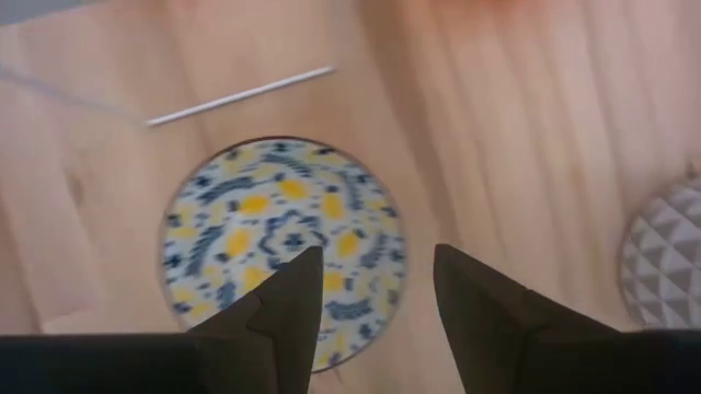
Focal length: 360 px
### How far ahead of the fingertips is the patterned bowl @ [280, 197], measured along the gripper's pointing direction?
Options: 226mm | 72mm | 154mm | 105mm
105mm

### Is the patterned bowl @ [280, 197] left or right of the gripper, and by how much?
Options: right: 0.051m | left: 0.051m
left: 0.051m

